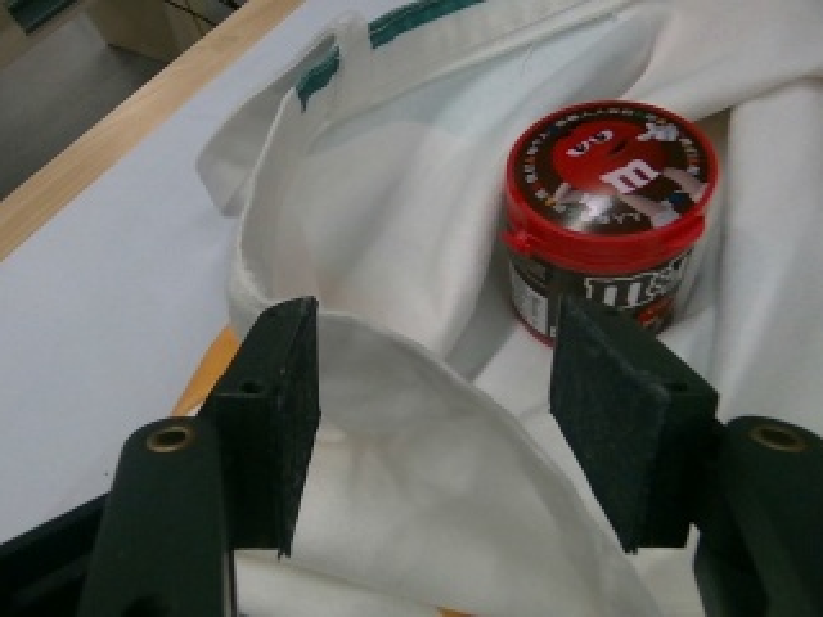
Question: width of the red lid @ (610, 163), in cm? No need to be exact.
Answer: around 6 cm

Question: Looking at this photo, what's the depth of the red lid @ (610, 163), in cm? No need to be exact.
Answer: around 17 cm

